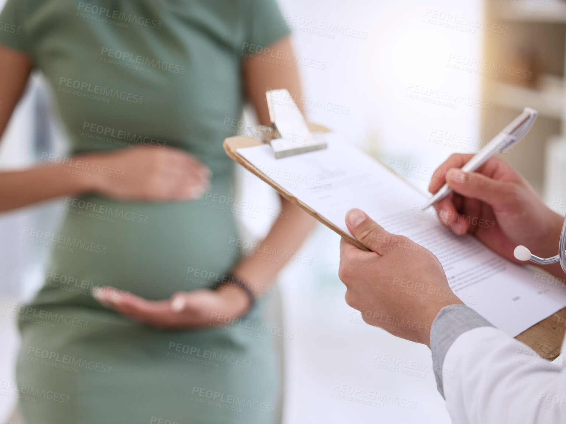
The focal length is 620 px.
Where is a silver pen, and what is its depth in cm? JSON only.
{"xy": [493, 148], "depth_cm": 56.0}
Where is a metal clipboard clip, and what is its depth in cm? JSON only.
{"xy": [286, 127], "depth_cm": 56.8}
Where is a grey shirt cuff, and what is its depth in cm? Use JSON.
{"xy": [450, 333], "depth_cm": 44.4}
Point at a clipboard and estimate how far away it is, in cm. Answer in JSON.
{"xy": [282, 191], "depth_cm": 50.8}
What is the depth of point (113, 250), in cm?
76.0
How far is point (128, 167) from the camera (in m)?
0.774
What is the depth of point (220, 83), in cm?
79.3
